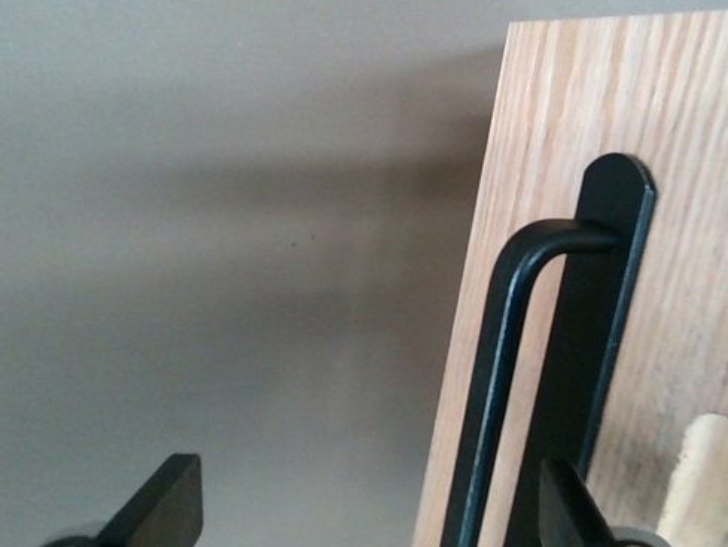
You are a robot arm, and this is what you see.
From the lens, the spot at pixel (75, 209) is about 36 centimetres away.
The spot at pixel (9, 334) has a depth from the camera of 37 centimetres.
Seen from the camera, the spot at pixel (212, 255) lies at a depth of 39 centimetres.
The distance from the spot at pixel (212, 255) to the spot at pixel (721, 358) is 31 centimetres.
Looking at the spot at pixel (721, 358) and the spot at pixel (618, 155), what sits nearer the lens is the spot at pixel (721, 358).
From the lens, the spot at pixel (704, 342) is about 14 centimetres away.
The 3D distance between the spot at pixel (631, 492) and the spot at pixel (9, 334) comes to 36 centimetres.
